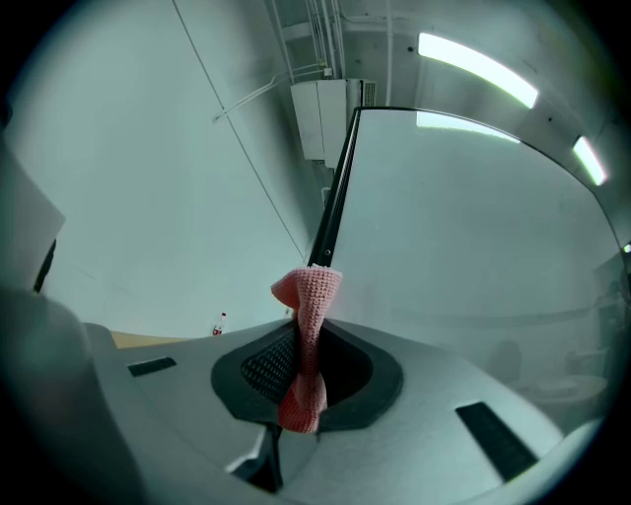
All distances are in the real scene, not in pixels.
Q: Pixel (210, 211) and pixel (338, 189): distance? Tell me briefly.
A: ~38.3 inches
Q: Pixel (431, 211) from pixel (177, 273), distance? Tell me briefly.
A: Best guess: 41.9 inches.
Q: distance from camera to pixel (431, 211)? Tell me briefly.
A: That's 5.6 inches.
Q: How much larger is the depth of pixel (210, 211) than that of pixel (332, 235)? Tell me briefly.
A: 26.9 inches more distance.
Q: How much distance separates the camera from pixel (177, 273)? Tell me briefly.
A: It's roughly 26.4 inches from the lens.
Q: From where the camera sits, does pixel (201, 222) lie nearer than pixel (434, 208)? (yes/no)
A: no
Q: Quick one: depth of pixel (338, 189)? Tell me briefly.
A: It's about 7.3 inches away.
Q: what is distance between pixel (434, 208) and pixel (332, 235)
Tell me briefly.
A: Roughly 4.9 inches.
